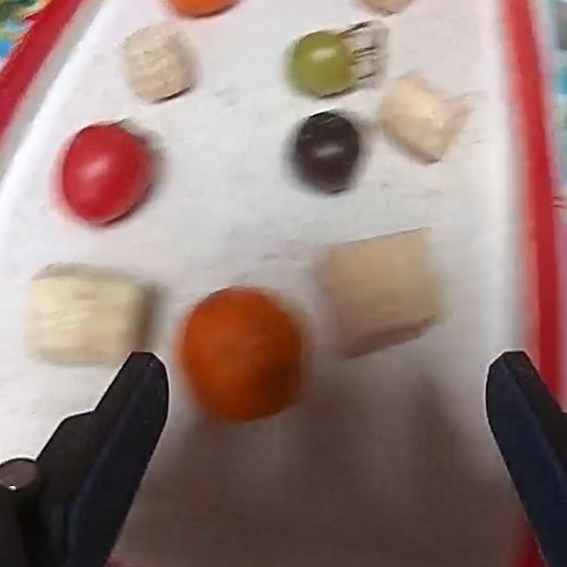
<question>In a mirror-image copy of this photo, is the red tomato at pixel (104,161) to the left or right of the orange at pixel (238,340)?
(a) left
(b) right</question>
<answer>(b)</answer>
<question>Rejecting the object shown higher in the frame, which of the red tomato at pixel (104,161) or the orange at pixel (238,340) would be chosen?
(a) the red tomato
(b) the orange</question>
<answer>(b)</answer>
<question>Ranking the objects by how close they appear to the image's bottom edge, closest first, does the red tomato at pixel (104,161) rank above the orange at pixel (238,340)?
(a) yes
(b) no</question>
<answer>(b)</answer>
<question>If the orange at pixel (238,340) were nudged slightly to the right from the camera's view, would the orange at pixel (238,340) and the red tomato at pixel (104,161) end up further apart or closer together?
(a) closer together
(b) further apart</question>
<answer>(b)</answer>
